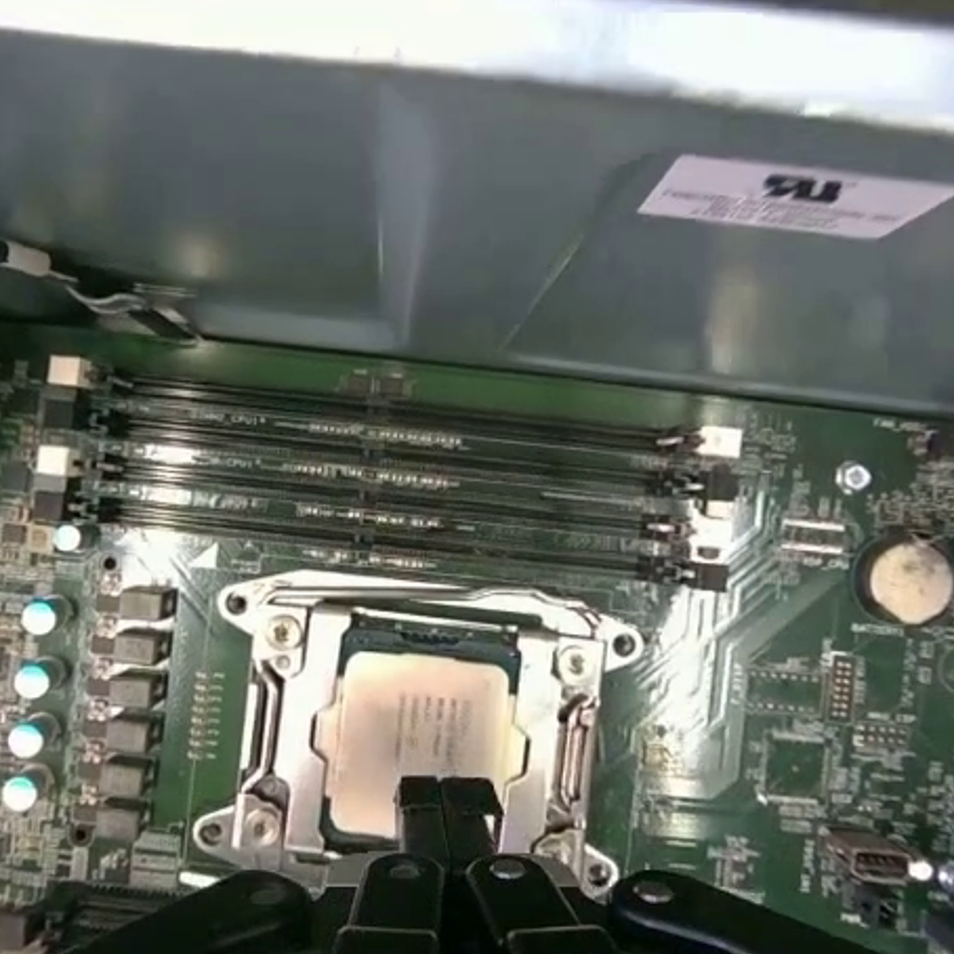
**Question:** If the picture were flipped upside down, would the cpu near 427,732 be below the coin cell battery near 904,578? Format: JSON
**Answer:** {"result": "no"}

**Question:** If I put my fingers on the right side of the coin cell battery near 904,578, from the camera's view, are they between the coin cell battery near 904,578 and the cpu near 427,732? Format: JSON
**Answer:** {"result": "no"}

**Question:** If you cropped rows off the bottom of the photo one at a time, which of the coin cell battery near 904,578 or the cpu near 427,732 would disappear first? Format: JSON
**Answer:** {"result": "the cpu"}

